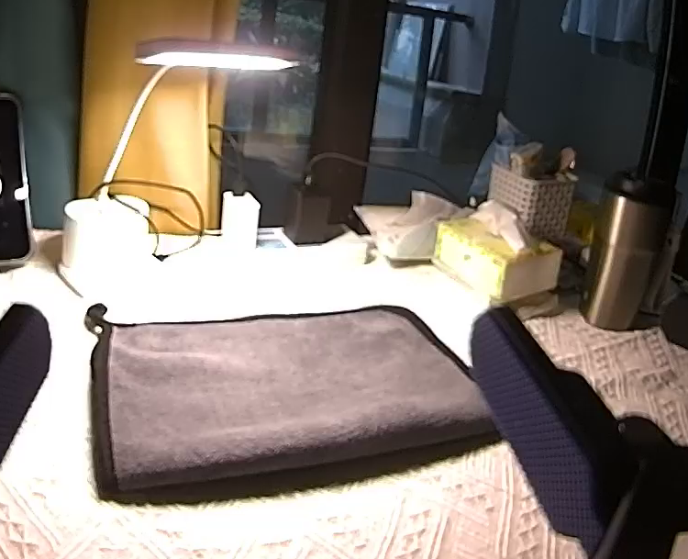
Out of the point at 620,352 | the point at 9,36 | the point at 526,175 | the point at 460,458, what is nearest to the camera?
the point at 460,458

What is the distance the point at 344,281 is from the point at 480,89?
211.1 centimetres

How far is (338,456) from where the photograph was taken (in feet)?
1.196

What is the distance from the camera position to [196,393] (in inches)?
15.70

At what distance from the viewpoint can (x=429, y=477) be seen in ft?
1.224

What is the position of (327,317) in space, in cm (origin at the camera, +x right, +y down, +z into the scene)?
(-1.6, 3.6, 54.3)

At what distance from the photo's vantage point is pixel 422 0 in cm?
253.6

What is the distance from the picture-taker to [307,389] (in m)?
0.431

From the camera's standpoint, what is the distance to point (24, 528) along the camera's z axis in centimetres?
26.0

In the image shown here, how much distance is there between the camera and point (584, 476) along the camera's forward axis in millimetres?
78

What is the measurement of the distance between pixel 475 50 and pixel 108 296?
2.356 meters

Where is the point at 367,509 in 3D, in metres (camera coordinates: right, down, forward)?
(0.019, 0.148, 0.339)

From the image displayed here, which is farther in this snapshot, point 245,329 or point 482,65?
point 482,65

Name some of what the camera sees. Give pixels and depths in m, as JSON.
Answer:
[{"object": "lamp", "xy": [215, 54], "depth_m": 0.385}]

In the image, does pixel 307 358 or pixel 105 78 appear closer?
pixel 307 358

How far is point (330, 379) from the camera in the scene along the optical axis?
449mm

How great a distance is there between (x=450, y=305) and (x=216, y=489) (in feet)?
1.188

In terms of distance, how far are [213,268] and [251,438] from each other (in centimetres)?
29.7
